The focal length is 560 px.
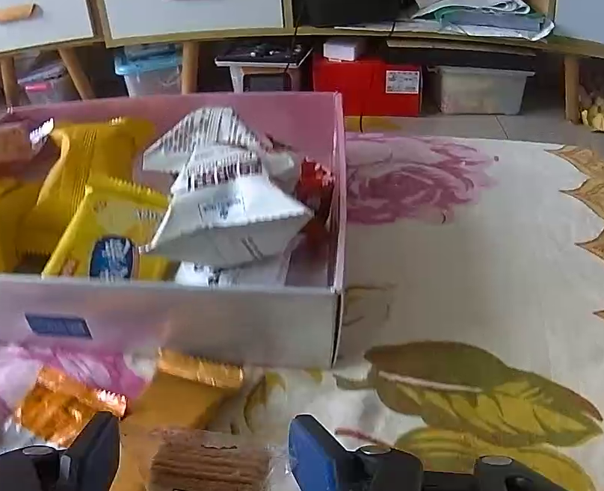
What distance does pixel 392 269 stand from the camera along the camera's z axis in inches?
11.48

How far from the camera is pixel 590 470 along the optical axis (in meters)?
0.194

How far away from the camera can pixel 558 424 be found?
213mm

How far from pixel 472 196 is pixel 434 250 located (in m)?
0.064

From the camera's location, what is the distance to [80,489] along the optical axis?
0.085m

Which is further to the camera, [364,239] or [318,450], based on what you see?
[364,239]

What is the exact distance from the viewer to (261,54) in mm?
1100

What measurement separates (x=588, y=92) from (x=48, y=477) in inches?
54.03

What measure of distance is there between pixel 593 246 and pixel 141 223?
26.4cm

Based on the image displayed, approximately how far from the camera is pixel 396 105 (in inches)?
44.97

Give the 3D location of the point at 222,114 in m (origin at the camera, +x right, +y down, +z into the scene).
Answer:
(-0.045, -0.077, 0.317)

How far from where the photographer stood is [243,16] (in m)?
1.039

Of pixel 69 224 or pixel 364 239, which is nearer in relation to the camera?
pixel 69 224

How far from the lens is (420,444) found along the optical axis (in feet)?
0.685

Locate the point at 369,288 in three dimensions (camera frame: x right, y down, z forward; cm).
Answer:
(3.4, 2.2, 28.1)

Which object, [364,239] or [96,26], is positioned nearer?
[364,239]

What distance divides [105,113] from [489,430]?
0.318 metres

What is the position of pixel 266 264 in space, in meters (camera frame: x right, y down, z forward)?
(-0.017, 0.009, 0.263)

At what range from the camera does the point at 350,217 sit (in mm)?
330

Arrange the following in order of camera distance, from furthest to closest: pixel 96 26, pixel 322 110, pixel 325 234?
pixel 96 26 → pixel 322 110 → pixel 325 234

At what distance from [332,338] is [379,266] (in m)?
0.077

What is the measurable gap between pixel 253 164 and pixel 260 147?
36 millimetres

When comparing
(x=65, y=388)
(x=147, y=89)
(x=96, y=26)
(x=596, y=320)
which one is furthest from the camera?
(x=147, y=89)
